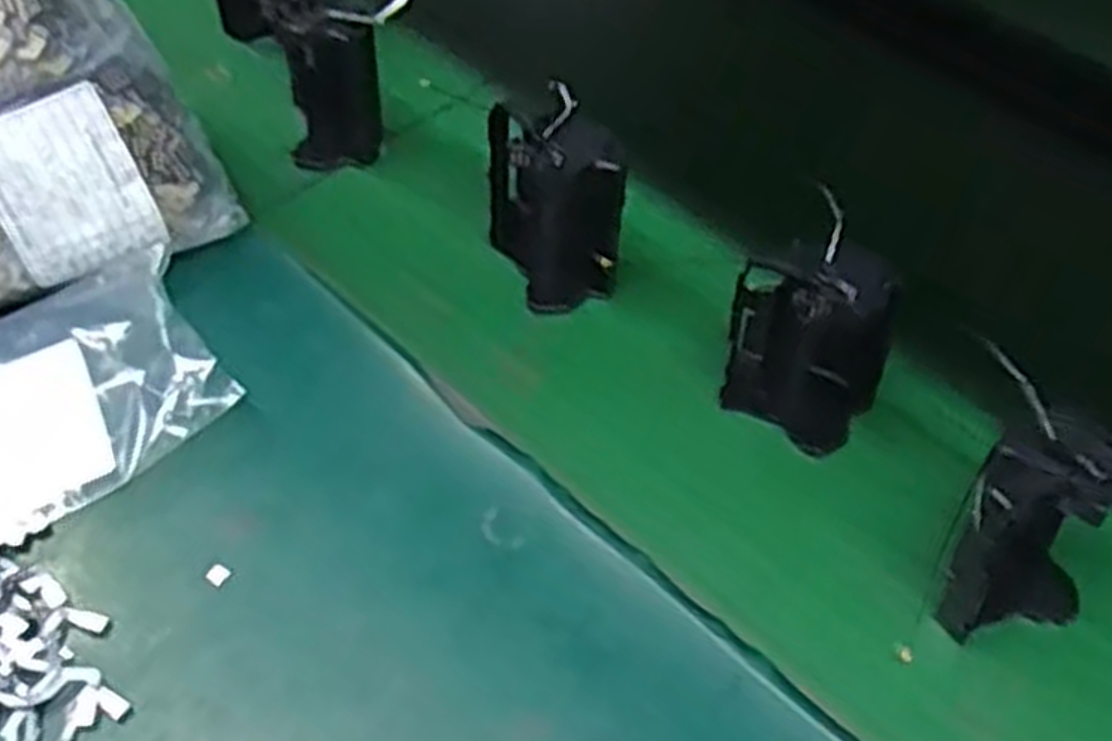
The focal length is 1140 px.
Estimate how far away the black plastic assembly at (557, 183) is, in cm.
42.9
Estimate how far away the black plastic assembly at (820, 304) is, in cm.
38.6
